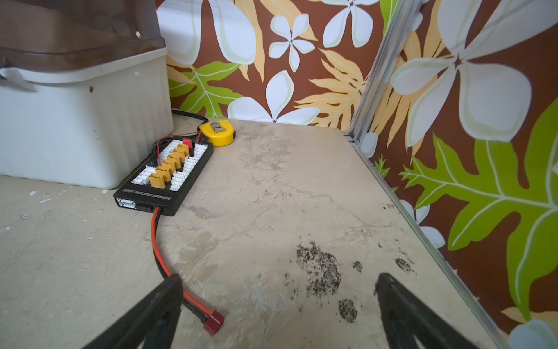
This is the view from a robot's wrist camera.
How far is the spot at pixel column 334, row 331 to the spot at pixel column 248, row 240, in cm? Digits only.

11.5

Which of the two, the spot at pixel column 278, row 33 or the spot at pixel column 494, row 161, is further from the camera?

spot at pixel column 278, row 33

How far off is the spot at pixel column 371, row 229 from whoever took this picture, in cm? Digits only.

26.7

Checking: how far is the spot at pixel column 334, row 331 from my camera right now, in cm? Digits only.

17.3

